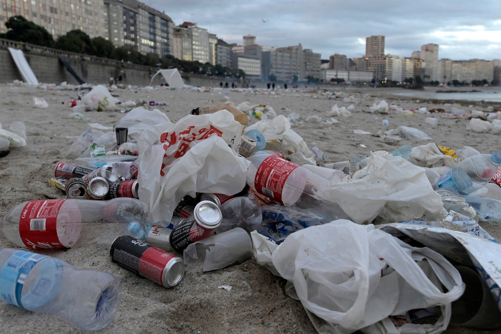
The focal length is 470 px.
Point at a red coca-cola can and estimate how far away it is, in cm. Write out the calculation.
Pixel: (124, 189)
Edge pixels: (109, 191), (138, 188)
Span in the image = √((138 − 109)² + (191 − 188)²) = 29 px
Actual span ≈ 6.4 cm
Depth = focal length × actual span ÷ span in the image = 470 × 6.4 ÷ 29 = 103.7 cm
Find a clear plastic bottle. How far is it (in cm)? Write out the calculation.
Pixel: (291, 185)
Edge pixels: (248, 159), (348, 217)
Span in the image = √((348 − 248)² + (217 − 159)²) = 116 px
Actual span ≈ 24.0 cm
Depth = focal length × actual span ÷ span in the image = 470 × 24.0 ÷ 116 = 97.2 cm
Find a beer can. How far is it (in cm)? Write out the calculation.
Pixel: (147, 261)
Edge pixels: (111, 245), (182, 276)
Span in the image = √((182 − 111)² + (276 − 245)²) = 77 px
Actual span ≈ 12.9 cm
Depth = focal length × actual span ÷ span in the image = 470 × 12.9 ÷ 77 = 78.7 cm
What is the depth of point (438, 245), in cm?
73.4
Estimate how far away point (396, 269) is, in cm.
67.6
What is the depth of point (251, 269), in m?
0.83
